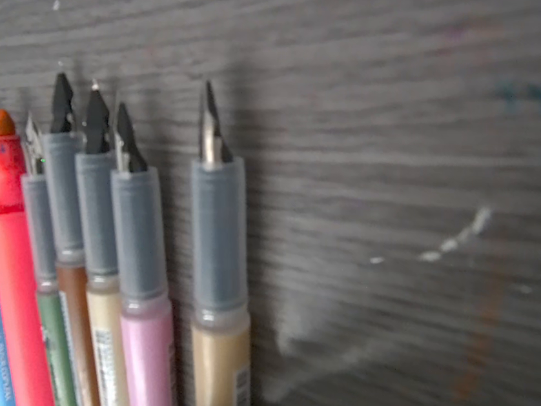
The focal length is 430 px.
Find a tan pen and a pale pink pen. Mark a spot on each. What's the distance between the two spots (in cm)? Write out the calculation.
Tan pen: at (218, 176), depth: about 7.9 cm
Pale pink pen: at (136, 184), depth: about 9.0 cm
Gap across the image: about 1.7 cm
Depth gap = 9.0 - 7.9 = 1.1 cm
Straight-line distance = sqrt(gap across the image^2 + depth gap^2) = sqrt(1.7^2 + 1.1^2) = 2.0 cm
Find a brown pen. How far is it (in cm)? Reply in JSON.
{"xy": [59, 141], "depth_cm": 10.3}
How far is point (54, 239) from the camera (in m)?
0.115
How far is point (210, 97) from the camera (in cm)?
8.1
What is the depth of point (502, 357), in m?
0.064
